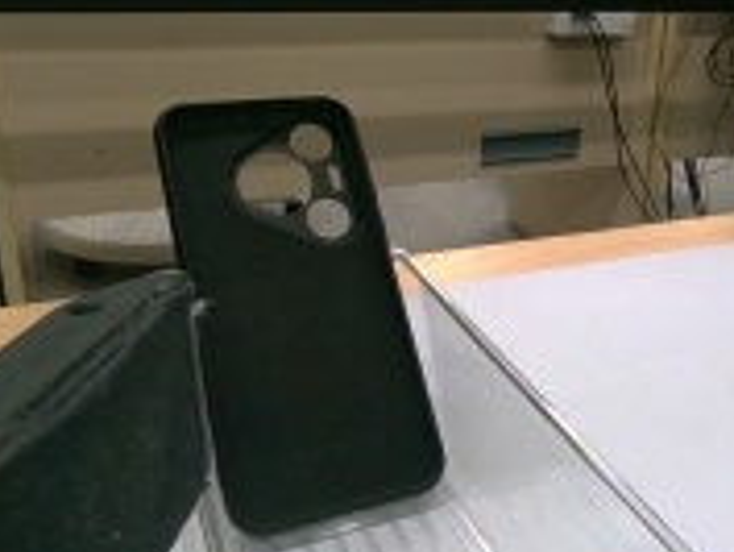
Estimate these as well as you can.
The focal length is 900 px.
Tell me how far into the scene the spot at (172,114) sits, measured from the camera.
362 millimetres.
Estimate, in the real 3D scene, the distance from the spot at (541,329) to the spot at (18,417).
411 millimetres.
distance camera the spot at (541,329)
465 millimetres.
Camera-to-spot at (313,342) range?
345 millimetres.
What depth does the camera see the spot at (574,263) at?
598 millimetres.
